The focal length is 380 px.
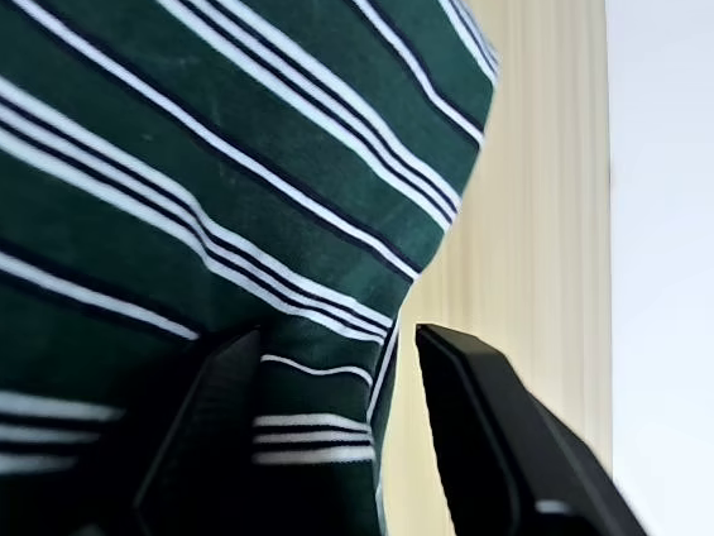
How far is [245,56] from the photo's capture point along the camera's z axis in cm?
8.9

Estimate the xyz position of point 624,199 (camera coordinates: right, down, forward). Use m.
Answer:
(0.389, -0.099, 0.584)

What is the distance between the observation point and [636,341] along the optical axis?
0.60 m

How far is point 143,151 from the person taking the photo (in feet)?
0.25

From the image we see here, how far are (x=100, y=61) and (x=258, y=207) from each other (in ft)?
0.13

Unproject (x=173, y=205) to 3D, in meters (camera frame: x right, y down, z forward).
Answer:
(-0.039, -0.013, 0.081)

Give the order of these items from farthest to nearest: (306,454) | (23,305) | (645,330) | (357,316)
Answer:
(645,330), (357,316), (306,454), (23,305)

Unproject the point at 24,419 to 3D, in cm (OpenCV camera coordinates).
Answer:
(-5.4, 2.4, 5.8)

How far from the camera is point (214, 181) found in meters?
0.09

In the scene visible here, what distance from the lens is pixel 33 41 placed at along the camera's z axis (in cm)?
6.3

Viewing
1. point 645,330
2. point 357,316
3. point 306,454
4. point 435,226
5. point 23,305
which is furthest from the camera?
point 645,330

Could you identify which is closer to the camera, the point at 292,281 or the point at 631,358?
the point at 292,281

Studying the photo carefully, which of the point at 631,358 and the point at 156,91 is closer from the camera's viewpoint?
the point at 156,91

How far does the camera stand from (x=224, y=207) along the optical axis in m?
0.09

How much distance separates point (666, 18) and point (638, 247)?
12.86 inches

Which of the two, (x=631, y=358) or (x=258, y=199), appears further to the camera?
(x=631, y=358)

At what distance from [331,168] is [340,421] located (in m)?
0.07

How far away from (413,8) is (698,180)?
24.76 inches

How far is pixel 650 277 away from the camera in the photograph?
59.4cm

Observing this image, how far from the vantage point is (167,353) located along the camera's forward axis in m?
0.08

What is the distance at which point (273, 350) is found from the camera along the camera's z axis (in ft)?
0.32

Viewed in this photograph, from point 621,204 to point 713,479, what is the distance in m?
0.42
